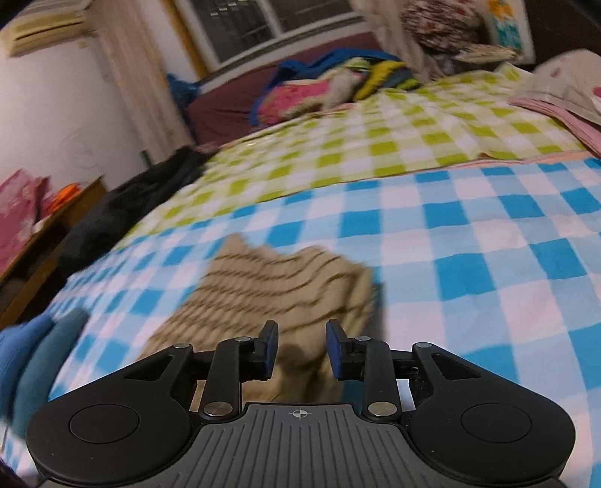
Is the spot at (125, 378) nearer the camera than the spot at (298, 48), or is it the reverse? spot at (125, 378)
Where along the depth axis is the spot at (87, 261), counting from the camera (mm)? 758
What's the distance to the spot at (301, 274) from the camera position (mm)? 228
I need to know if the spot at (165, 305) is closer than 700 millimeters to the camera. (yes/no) Yes.
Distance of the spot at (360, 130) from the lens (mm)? 635
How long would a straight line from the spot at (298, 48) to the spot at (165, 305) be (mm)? 2025
